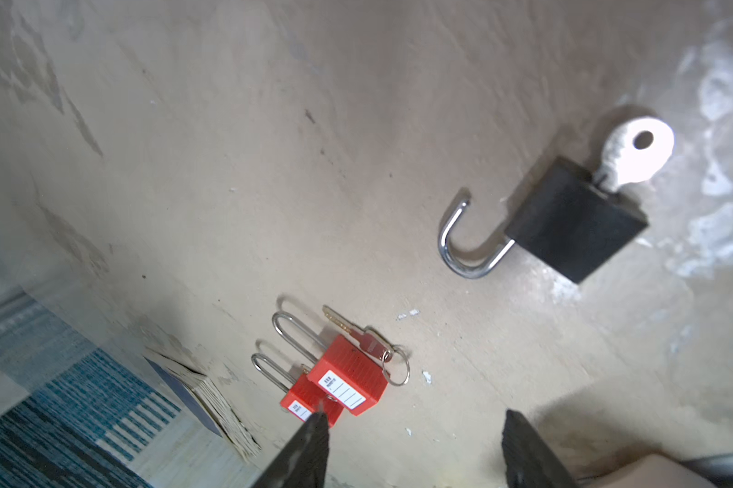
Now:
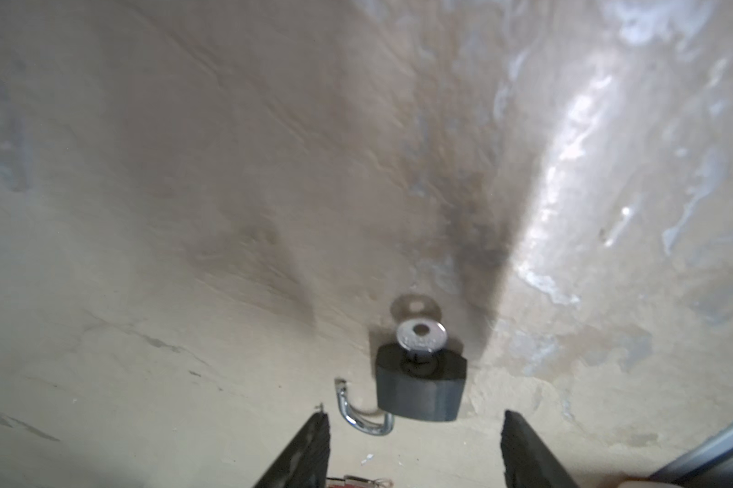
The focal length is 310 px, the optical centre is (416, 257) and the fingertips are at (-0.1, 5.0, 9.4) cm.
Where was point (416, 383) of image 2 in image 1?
[596, 201]
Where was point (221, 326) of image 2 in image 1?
[390, 56]
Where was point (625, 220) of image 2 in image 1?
out of view
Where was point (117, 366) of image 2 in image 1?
[230, 68]
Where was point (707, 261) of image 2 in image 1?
out of view
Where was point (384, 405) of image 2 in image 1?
[520, 229]
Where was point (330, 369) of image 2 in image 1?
[466, 173]
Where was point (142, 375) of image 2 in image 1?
[249, 94]
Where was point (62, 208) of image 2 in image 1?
out of view
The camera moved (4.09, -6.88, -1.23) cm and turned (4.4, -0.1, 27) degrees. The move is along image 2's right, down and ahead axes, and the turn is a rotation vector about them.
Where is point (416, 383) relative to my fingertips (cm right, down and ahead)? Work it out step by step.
In image 1: (596, 201)
Lens distortion: small
Without the rotation = (596, 201) rotated by (-4.4, 0.1, -27) degrees = (554, 151)
Disparity in y = 151 - 383 = -232 px
Pixels from centre = 151 - 257 = -106 px
Depth = (focal length * move down - pixels from centre * move ahead) / disparity = (310 * (-6.88) - (-106) * (-1.23)) / (-232) = (-2132.8 - 130.38) / (-232) = -2263.18 / (-232) = 9.8 cm
Right of the camera ≈ 0.0 cm
Down from the camera ≈ 3.7 cm
From the fingertips = (right, down, depth) - fingertips = (0.0, 3.7, 9.8) - (-0.1, 5.0, 9.4) = (0.1, -1.3, 0.4) cm
If I closed now, would that point be between the fingertips? maybe
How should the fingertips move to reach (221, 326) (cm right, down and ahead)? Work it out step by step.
In image 1: (390, 56)
Lens distortion: small
Without the rotation = (390, 56) rotated by (-4.4, 0.1, -27) degrees = (312, 119)
Disparity in y = 119 - 326 = -207 px
Pixels from centre = 119 - 257 = -138 px
Depth = (focal length * move down - pixels from centre * move ahead) / disparity = (310 * (-6.88) - (-138) * (-1.23)) / (-207) = (-2132.8 - 169.74) / (-207) = -2302.54 / (-207) = 11.1 cm
Right of the camera ≈ -7.0 cm
Down from the camera ≈ 2.3 cm
From the fingertips = (right, down, depth) - fingertips = (-7.0, 2.3, 11.1) - (-0.1, 5.0, 9.4) = (-6.9, -2.7, 1.7) cm
If I closed now, would that point be between the fingertips? no
